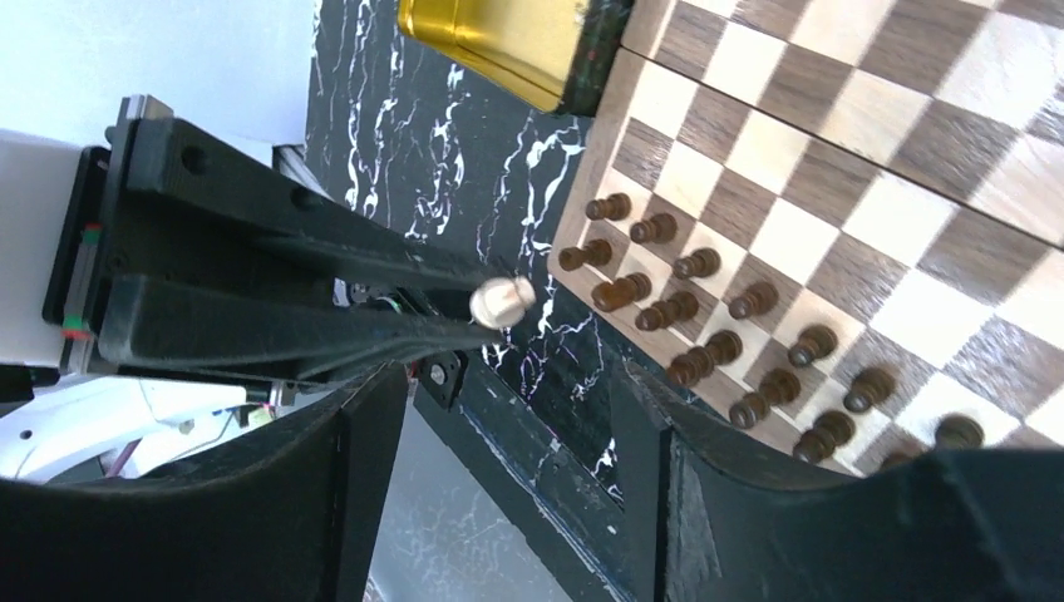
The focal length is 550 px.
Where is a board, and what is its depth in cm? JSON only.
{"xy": [932, 285], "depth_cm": 21.2}
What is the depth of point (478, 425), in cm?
50.6
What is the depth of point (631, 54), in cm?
28.5
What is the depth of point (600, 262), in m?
0.321
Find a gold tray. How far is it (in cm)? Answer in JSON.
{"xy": [511, 38], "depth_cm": 37.0}
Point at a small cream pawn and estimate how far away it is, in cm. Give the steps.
Location: (500, 300)
Endpoints: (469, 305), (534, 302)
Span in pixels = √((534 − 469)² + (305 − 302)²) = 65 px
Physical span ≈ 2.4 cm
Distance = focal length × physical span ÷ span in pixels = 550 × 2.4 ÷ 65 = 20.3 cm
